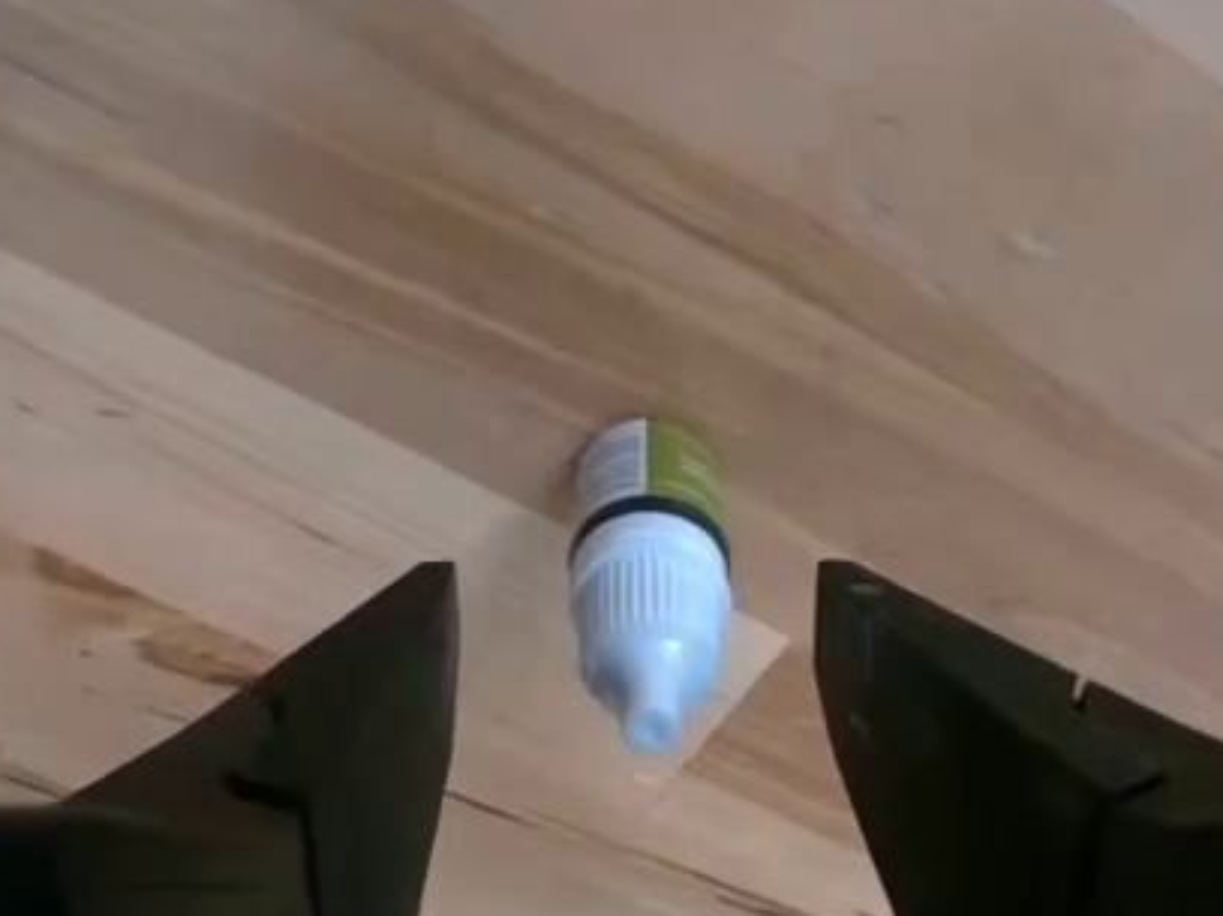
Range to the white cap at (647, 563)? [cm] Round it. 10
